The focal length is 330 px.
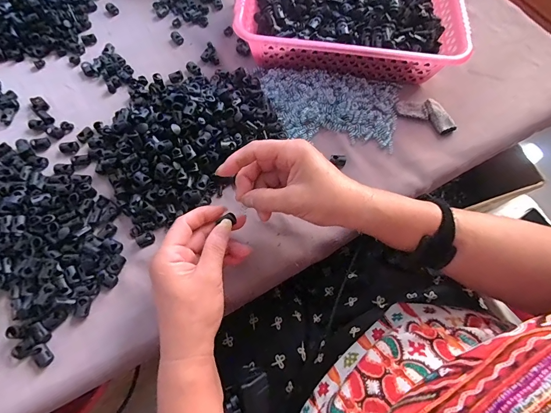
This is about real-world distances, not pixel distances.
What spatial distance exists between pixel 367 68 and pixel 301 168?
244mm

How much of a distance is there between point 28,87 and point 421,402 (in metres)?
0.568

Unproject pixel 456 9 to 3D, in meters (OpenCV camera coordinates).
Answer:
(0.253, -0.276, 0.436)

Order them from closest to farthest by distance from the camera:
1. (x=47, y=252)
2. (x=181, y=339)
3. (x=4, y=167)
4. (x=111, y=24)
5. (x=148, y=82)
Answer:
(x=181, y=339) < (x=47, y=252) < (x=4, y=167) < (x=148, y=82) < (x=111, y=24)

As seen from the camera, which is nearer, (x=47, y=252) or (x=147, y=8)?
(x=47, y=252)

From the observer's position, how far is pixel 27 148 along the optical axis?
1.321ft

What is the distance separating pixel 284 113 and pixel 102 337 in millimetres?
326

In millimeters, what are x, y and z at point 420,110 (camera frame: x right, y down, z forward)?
(204, -137, 451)

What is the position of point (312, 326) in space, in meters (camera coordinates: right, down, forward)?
(0.049, 0.158, 0.447)

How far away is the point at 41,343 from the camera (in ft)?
1.064

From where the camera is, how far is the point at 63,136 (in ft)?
1.357

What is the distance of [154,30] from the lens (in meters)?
0.495

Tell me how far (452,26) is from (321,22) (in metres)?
0.183

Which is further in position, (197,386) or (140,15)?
(140,15)

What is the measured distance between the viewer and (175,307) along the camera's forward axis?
0.909 ft

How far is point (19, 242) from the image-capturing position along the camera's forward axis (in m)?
0.347

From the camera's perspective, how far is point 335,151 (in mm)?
424

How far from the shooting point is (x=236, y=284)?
35.9 centimetres

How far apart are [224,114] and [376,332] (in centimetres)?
29.8

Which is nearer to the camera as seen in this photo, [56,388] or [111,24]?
[56,388]

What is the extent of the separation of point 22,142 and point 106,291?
0.225 meters

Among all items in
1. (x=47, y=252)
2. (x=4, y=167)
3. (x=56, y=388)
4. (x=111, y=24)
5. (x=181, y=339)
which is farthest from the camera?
(x=111, y=24)

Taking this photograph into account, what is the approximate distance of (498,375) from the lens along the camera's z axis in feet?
0.687
